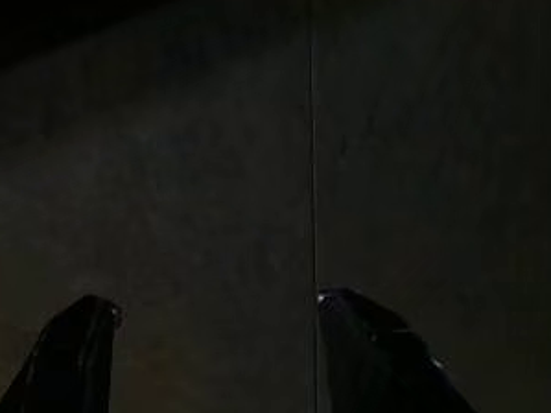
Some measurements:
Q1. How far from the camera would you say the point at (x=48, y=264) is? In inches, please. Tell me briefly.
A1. About 12.7 inches.

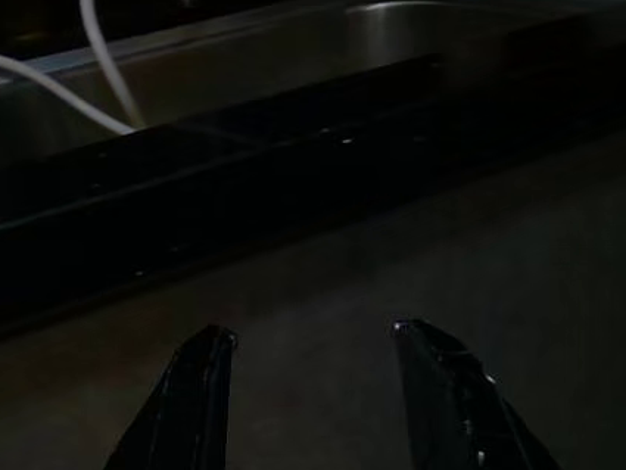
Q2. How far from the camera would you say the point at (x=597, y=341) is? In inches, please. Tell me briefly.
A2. About 19.4 inches.

